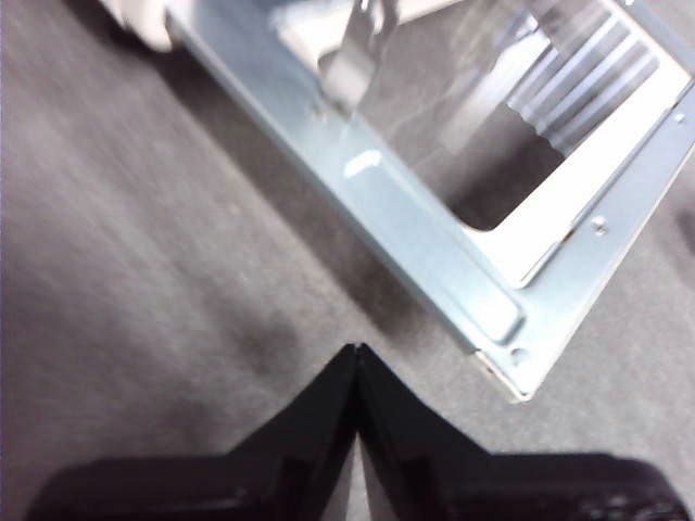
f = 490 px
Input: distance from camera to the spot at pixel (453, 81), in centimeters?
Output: 27.1 centimeters
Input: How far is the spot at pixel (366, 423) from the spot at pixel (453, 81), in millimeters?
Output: 219 millimeters
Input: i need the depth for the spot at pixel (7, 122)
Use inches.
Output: 6.4 inches
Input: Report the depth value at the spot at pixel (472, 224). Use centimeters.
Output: 23.0 centimeters
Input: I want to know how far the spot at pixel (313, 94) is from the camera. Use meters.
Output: 0.163 meters
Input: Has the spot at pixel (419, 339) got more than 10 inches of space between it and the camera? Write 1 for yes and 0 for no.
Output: 0
